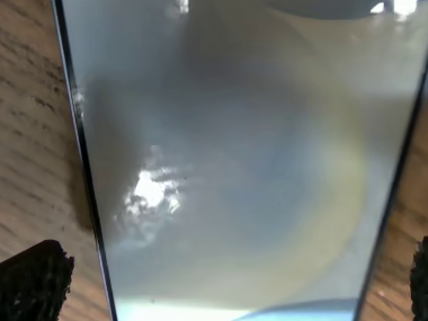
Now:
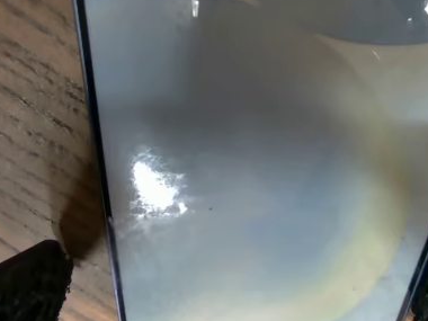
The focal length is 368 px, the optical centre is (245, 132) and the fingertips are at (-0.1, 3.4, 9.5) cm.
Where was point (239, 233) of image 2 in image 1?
[213, 201]
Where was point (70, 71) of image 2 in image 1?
[49, 52]
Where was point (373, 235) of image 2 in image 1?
[338, 201]
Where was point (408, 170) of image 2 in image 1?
[364, 140]
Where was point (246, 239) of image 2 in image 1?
[220, 206]
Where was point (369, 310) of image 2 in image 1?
[340, 271]
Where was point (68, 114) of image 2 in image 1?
[49, 93]
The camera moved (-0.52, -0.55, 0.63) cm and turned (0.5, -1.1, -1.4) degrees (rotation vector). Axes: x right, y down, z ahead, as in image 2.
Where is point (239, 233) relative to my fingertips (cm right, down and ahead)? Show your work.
Match in image 1: (213, 201)
Lens distortion: small
Without the rotation = (213, 201) rotated by (-0.5, 1.1, 1.4) degrees = (218, 204)
Shift in y = 204 - 233 = -29 px
Pixels from centre = 204 - 132 = 72 px
Depth = (focal length * move down - pixels from centre * move ahead) / shift = (368 * (-0.55) - 72 * 0.63) / (-29) = (-202.4 - 45.36) / (-29) = -247.76 / (-29) = 8.5 cm
Right of the camera = (x - centre x) * depth / focal length = (239 - 245) * 8.5 / 368 = -0.1 cm
Down from the camera = (y - centre y) * depth / focal length = (233 - 132) * 8.5 / 368 = 2.3 cm
From the fingertips = (right, down, depth) - fingertips = (-0.1, 2.3, 8.5) - (-0.1, 3.4, 9.5) = (0.0, -1.1, -1.0) cm
Between the fingers? maybe
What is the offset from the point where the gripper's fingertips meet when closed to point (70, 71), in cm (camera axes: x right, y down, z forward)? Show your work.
Match in image 1: (49, 52)
Lens distortion: small
Without the rotation = (49, 52) rotated by (-0.5, 1.1, 1.4) degrees = (60, 52)
Shift in y = 52 - 71 = -19 px
Pixels from centre = 52 - 132 = -80 px
Depth = (focal length * move down - pixels from centre * move ahead) / shift = (368 * (-0.55) - (-80) * 0.63) / (-19) = (-202.4 - (-50.4)) / (-19) = -152 / (-19) = 8.0 cm
Right of the camera = (x - centre x) * depth / focal length = (70 - 245) * 8.0 / 368 = -3.8 cm
Down from the camera = (y - centre y) * depth / focal length = (71 - 132) * 8.0 / 368 = -1.3 cm
From the fingertips = (right, down, depth) - fingertips = (-3.8, -1.3, 8.0) - (-0.1, 3.4, 9.5) = (-3.7, -4.7, -1.5) cm
Between the fingers? no
